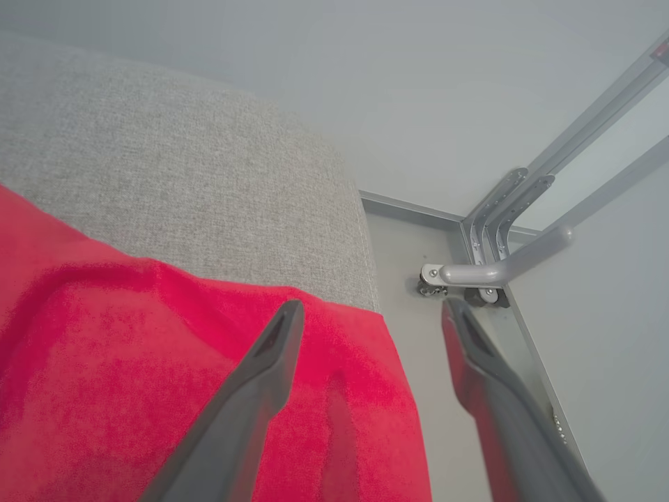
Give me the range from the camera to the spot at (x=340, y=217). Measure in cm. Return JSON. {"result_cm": 24.3}
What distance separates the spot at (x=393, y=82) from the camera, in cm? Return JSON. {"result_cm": 48.4}
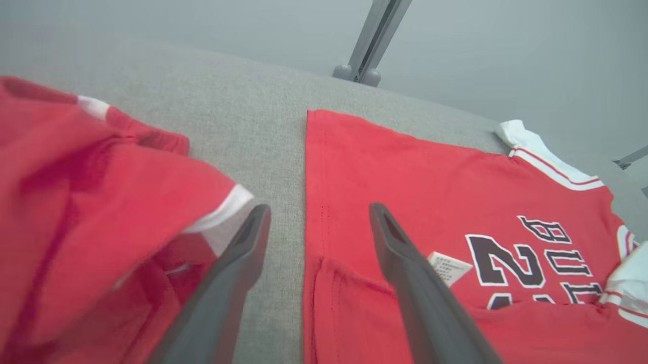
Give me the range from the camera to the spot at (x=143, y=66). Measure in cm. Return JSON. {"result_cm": 23.6}
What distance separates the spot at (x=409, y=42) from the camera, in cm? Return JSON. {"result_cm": 54.0}
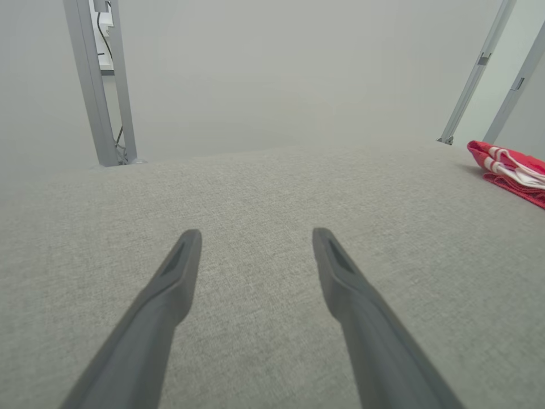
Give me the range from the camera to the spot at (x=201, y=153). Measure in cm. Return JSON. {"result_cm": 61.0}
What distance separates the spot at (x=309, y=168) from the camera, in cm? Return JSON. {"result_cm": 30.3}
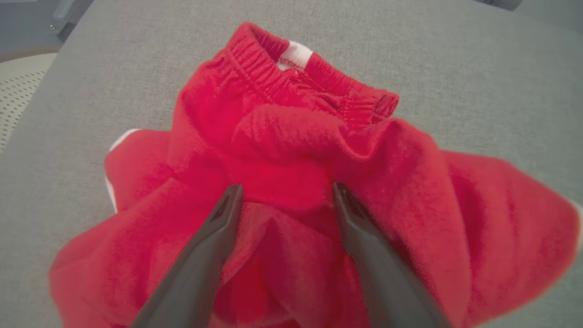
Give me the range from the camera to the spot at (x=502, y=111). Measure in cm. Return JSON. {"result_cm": 18.5}
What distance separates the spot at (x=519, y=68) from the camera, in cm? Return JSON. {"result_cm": 21.0}
